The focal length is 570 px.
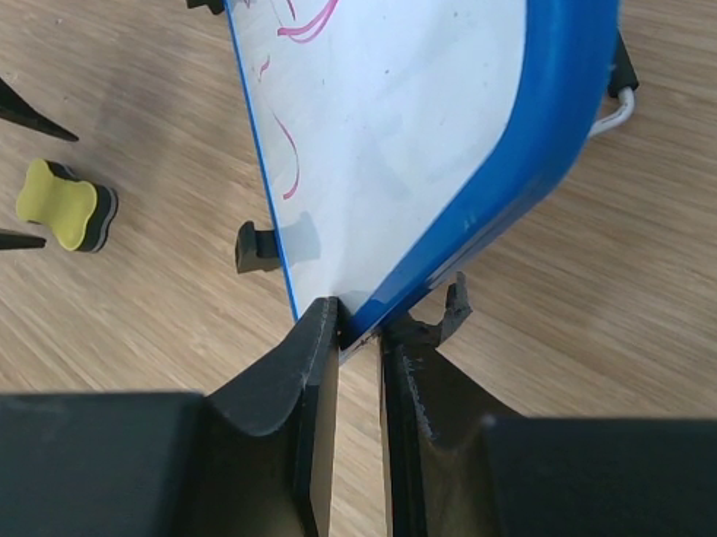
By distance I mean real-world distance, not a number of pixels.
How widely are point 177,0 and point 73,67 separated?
93mm

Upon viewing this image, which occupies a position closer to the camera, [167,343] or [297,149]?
[297,149]

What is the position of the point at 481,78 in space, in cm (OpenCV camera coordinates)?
(1.8, -2.8, 8.1)

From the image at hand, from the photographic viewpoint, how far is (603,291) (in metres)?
0.20

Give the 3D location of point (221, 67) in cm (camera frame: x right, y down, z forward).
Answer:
(-7.3, -10.6, 30.0)

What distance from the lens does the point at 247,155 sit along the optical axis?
285 millimetres

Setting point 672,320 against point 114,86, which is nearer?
point 672,320

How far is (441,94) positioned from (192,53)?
0.26 m

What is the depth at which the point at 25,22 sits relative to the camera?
1.302ft

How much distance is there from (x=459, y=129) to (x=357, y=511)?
19.4 cm

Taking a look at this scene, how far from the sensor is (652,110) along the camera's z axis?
0.20 m

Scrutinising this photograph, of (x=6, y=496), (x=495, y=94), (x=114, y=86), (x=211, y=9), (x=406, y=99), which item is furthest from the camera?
(x=114, y=86)

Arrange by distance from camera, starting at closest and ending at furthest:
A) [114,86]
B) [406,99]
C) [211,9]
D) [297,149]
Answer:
[406,99]
[297,149]
[211,9]
[114,86]

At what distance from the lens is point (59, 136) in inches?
12.76

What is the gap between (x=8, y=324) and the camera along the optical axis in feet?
1.22

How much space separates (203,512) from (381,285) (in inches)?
3.04

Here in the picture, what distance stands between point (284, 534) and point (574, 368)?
0.16 metres

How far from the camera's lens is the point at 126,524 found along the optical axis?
0.03 metres

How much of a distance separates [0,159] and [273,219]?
0.27 metres

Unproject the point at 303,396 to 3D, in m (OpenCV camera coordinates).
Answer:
(-0.008, 0.019, 0.084)

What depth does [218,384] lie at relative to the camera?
28.1cm

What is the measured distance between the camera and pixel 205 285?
0.29 metres

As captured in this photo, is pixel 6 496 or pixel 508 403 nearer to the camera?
pixel 6 496
